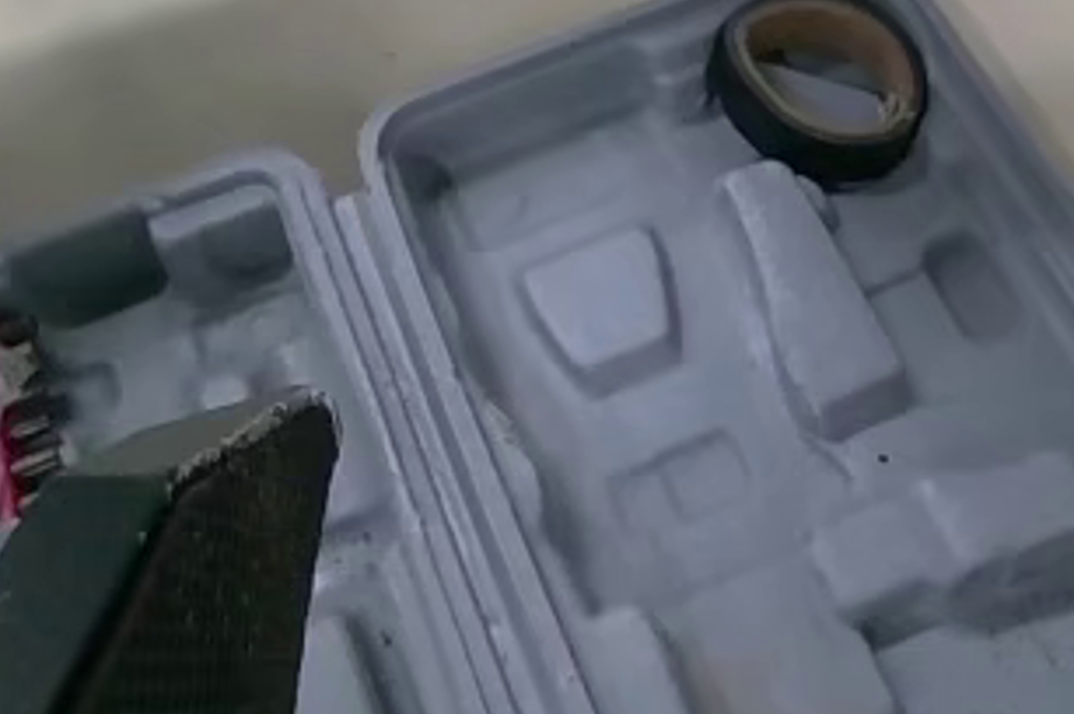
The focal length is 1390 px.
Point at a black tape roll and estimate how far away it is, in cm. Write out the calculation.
Pixel: (788, 26)
Endpoints: (719, 32), (919, 132)
Apparent size = sqrt((919 - 719)^2 + (132 - 32)^2) = 224 px
Physical size ≈ 4.5 cm
Depth = focal length * physical size / apparent size = 1390 * 4.5 / 224 = 27.9 cm
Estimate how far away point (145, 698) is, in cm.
6.8
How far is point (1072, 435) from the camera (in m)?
0.243
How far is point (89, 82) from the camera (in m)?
0.310
